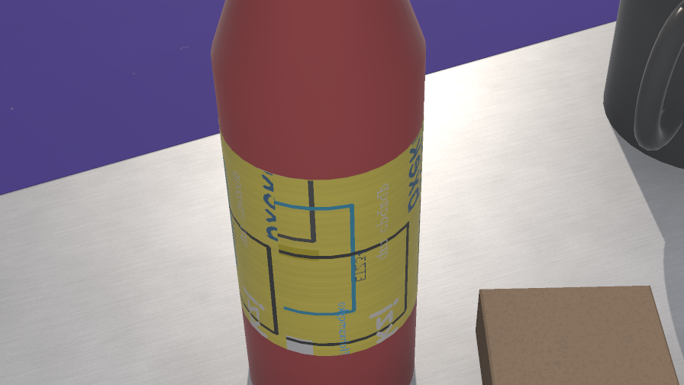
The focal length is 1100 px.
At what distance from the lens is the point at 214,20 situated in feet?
1.855

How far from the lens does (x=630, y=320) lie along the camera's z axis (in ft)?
1.245

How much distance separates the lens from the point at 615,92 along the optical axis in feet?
1.594

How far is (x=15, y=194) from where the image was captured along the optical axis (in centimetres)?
47.0

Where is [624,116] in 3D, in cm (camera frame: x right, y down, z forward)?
(12.4, -3.3, 48.3)

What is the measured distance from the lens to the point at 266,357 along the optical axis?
36.5 cm

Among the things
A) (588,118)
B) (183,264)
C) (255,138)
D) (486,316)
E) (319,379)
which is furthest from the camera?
(588,118)

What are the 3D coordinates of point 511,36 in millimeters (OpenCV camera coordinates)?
(84, -78, 549)

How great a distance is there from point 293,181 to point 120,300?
149 millimetres

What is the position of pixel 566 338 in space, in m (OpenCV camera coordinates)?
(0.076, 0.049, 0.374)

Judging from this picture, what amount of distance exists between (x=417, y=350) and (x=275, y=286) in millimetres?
88

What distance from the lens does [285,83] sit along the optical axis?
0.283 m

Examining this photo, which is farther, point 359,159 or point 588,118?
point 588,118

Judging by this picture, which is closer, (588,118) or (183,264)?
(183,264)

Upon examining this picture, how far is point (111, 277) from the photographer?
43.3cm

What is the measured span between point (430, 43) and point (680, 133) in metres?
0.138

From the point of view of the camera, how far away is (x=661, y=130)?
1.464 feet

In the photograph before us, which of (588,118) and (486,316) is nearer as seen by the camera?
(486,316)

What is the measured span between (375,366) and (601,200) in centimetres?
14.9

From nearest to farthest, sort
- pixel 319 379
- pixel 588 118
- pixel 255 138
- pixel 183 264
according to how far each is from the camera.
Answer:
1. pixel 255 138
2. pixel 319 379
3. pixel 183 264
4. pixel 588 118

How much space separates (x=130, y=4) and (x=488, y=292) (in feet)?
0.925

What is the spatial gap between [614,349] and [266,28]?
0.563 feet

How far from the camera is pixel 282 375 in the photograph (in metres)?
0.364
